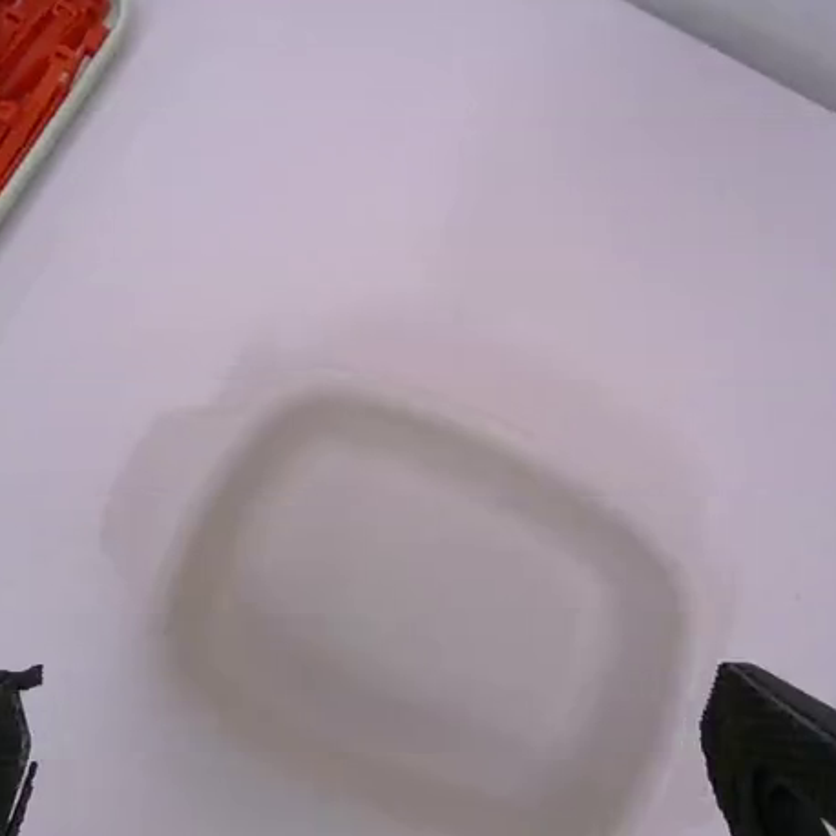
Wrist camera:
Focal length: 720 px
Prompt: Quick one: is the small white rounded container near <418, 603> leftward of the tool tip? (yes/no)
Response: no

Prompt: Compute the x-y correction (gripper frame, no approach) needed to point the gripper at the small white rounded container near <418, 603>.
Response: 0.8 inches to the right / 4.3 inches down

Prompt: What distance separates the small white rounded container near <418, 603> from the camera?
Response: about 11.3 inches

